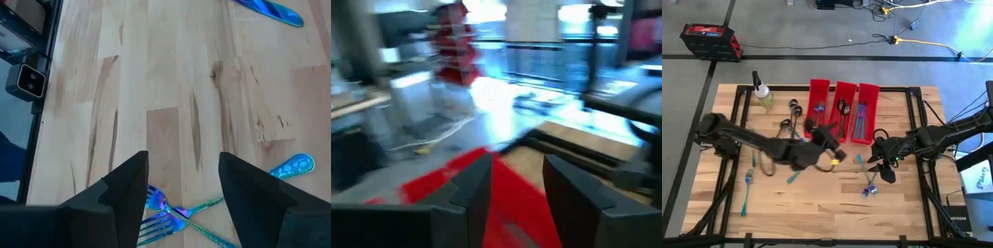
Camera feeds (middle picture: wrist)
Give the depth of the red bins near (510,199) relative to the camera. Use cm. -> 47
Do you think the spot at (400,66) or the spot at (523,21) is closer to the camera? -> spot at (400,66)
What's the camera depth reading for the spot at (523,198) (cm)? -> 44
How far away from the viewer does the spot at (489,89) sit (cm)? -> 404
